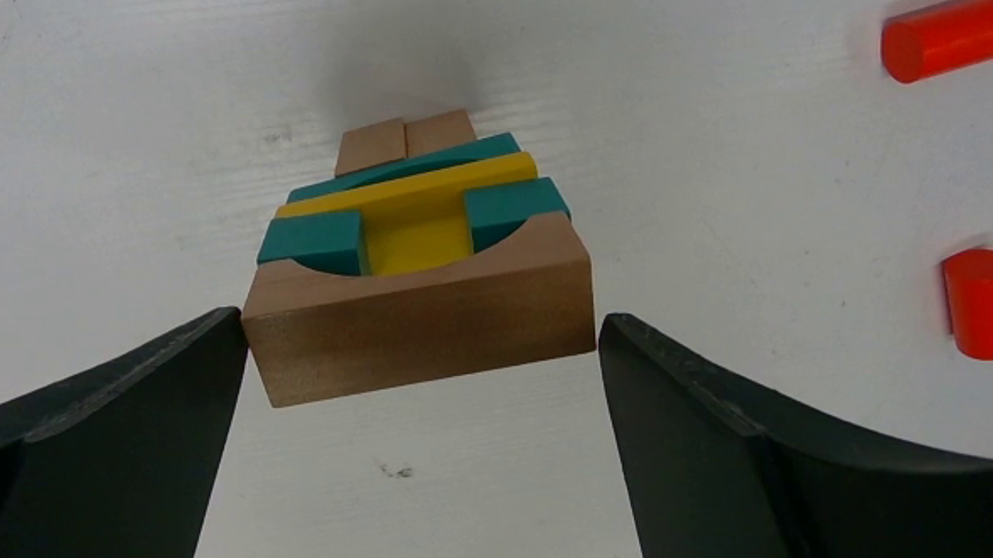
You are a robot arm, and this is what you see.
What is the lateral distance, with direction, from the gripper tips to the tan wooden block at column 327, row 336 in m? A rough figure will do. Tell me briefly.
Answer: 0.02 meters left or so.
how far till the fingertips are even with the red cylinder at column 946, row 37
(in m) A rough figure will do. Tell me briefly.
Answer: 0.13 meters from the fingertips.
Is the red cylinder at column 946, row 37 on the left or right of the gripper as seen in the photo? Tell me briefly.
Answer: For the red cylinder at column 946, row 37, it's right.
